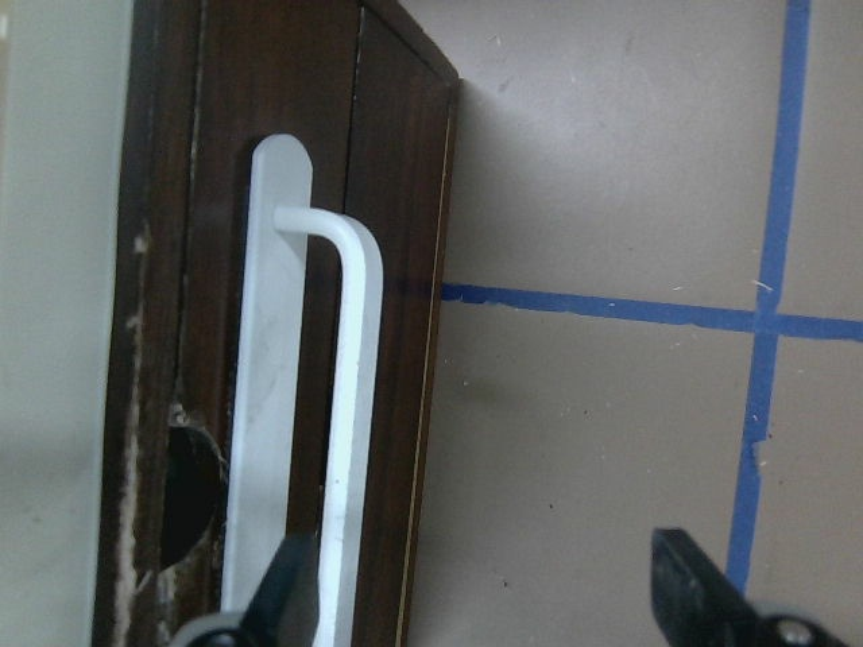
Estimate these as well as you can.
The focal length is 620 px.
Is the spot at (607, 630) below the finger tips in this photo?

Yes.

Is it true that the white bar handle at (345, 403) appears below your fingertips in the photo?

No.

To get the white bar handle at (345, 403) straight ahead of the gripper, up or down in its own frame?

Up.

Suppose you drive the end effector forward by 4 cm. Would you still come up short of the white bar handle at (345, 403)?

No.

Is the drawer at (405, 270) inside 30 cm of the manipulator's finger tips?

Yes.

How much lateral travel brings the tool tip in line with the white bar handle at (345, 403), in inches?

1.5 in to the left.

